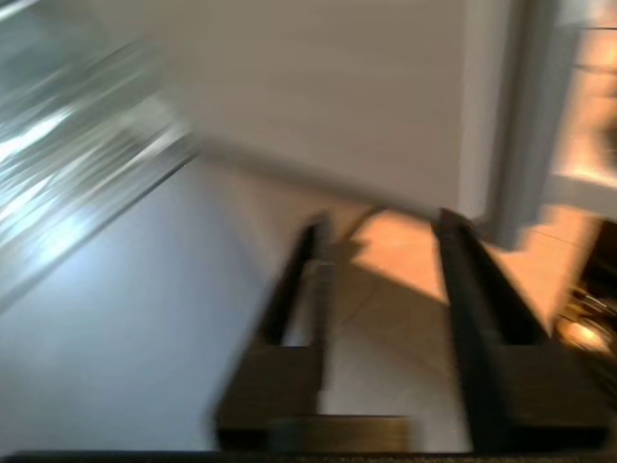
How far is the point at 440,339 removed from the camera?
117.9 cm

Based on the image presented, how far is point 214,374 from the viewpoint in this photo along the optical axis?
3.230 ft

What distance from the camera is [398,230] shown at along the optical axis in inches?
58.70

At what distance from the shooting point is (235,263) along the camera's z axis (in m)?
0.929

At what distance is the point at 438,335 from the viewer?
1189mm

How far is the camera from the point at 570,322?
111.5cm
